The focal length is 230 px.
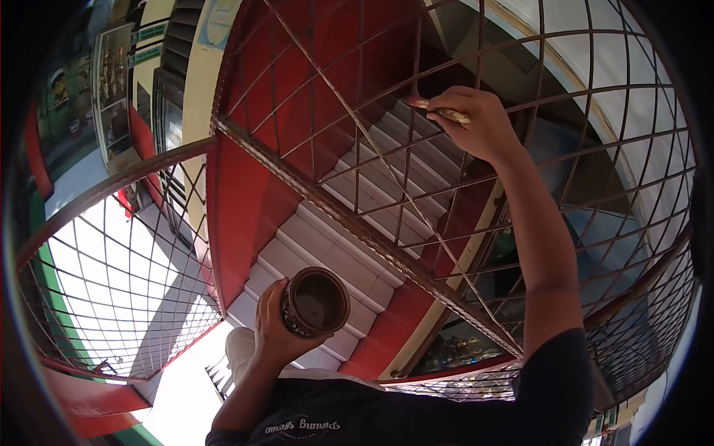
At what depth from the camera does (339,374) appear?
0.52 meters

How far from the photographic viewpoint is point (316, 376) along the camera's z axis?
50.2 cm

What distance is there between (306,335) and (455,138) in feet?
1.14

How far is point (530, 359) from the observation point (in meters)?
0.19

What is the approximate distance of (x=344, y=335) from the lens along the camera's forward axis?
86.33 inches

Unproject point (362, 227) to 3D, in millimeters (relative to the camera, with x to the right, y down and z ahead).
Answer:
(10, 0, 555)

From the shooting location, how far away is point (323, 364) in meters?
1.99

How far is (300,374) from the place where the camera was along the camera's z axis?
489 millimetres

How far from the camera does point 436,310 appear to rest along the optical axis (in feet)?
4.36

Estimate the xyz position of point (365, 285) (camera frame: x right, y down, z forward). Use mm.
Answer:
(82, 625, 2410)

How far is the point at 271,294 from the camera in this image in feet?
1.03

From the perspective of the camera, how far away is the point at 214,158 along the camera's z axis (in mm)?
585

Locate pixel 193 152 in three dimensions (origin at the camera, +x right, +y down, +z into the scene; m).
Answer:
(-0.467, -0.212, 0.501)
